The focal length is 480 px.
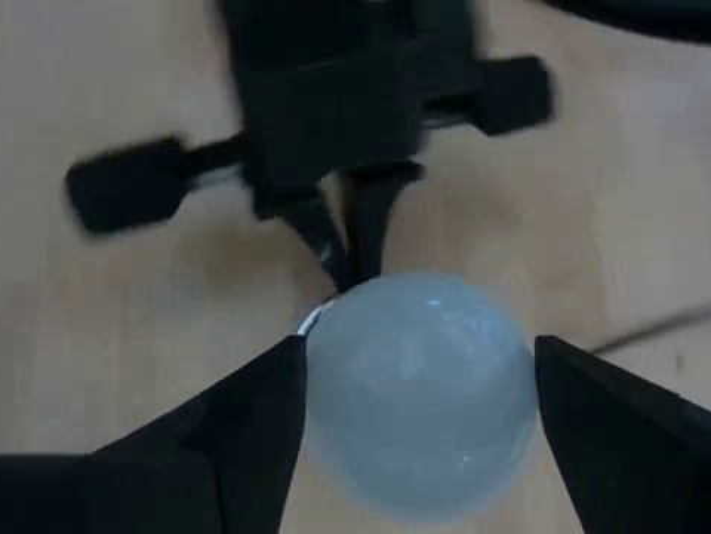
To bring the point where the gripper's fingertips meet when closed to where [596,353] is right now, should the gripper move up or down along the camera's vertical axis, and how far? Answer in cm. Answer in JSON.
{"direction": "down", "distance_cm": 2.7}

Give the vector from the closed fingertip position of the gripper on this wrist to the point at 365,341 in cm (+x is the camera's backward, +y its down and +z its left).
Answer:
(0.3, -0.2, 1.3)

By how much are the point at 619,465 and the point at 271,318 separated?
196 mm

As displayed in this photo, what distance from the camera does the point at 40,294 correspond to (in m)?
0.247

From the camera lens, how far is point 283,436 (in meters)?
0.087

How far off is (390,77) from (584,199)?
0.633ft

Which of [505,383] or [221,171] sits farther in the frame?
[221,171]

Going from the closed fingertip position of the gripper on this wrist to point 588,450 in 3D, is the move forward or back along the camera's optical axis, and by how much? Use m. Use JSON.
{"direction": "back", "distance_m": 0.029}

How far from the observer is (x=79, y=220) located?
0.557ft

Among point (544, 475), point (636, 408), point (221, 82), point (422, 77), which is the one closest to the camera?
point (636, 408)

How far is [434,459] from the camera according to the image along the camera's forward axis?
0.334ft

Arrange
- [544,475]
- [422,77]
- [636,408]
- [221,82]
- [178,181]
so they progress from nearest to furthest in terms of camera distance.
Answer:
1. [636,408]
2. [422,77]
3. [178,181]
4. [544,475]
5. [221,82]

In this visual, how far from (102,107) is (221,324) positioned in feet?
0.456

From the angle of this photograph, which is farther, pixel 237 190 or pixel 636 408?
pixel 237 190

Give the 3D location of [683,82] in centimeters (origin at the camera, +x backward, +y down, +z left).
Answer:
(-28.7, -11.4, -20.3)

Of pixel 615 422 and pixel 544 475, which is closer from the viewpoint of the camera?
pixel 615 422

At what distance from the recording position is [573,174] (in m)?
0.272

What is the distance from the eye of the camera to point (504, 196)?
10.53 inches

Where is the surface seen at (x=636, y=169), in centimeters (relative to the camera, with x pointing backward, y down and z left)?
(-27.4, -5.7, -16.5)

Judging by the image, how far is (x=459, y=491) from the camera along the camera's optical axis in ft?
0.335

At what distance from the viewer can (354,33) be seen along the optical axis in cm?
11.4

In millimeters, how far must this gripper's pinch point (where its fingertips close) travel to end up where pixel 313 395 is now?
26

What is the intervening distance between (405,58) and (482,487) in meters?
0.102

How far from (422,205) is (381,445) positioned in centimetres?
18.0

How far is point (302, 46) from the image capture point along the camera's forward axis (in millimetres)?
115

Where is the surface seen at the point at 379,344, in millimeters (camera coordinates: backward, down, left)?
(-105, 17, -5)

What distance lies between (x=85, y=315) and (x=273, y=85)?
185 mm
